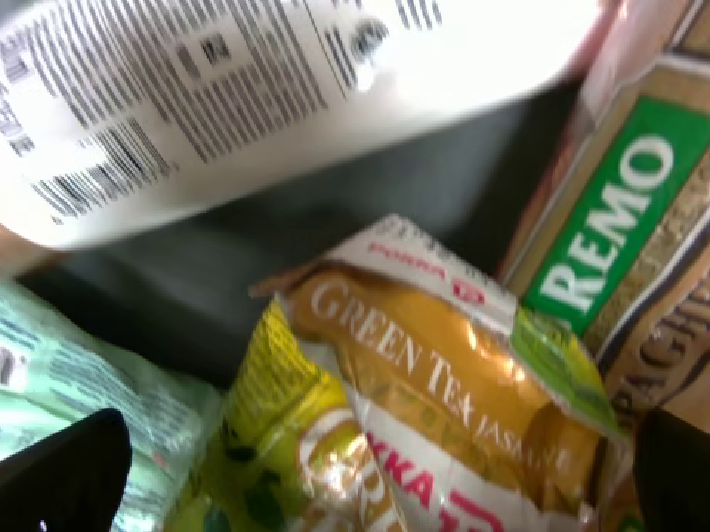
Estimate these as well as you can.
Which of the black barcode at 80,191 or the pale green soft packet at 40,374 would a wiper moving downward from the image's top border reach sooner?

the black barcode

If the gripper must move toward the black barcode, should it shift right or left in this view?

left

